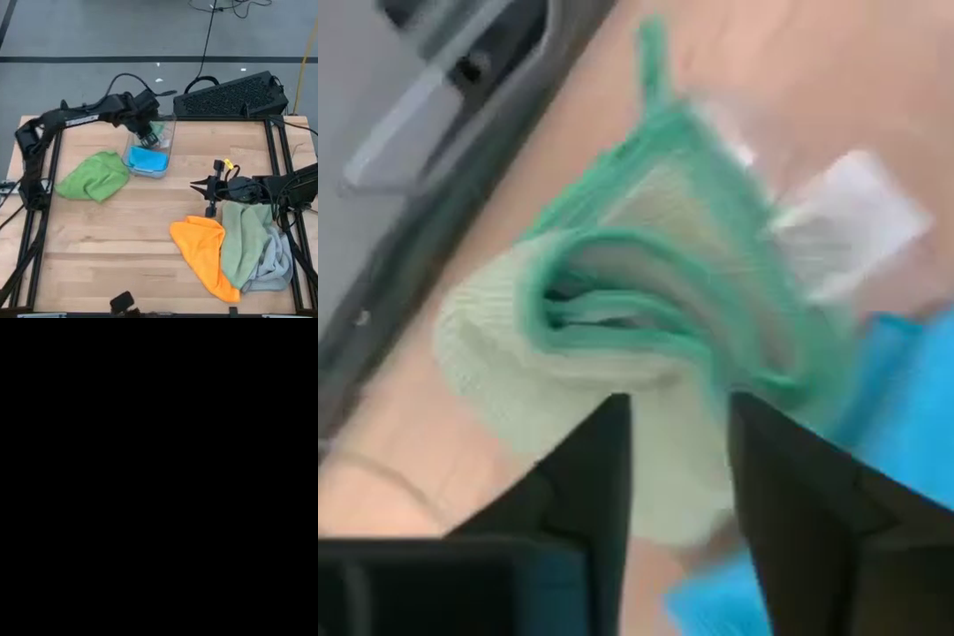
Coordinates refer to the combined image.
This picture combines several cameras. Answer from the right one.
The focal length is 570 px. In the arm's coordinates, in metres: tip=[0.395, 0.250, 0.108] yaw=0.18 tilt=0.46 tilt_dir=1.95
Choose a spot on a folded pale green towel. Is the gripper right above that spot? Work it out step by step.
Folded pale green towel: pixel (626, 336)
Where the gripper would land: (687, 403)
Offset right in the picture: about -0.012 m
Offset up in the picture: about 0.017 m
Picture right, in the arm's axes = (cos(yaw), sin(yaw)) = (cos(0.18), sin(0.18)) = (0.984, 0.179)
Picture up, in the arm's axes = (-sin(yaw), cos(yaw)) = (-0.179, 0.984)
Move = offset right * picture right + offset up * picture up = -0.012 * (0.984, 0.179) + 0.017 * (-0.179, 0.984) = (-0.015, 0.015) m
New position = tip + move = (0.395, 0.250) + (-0.015, 0.015) = (0.380, 0.265) m
Length of the move = sqrt((-0.015)^2 + 0.015^2) = 0.021 m
Lined up (within 0.02 m)? 0.021 >= 0.02, so no
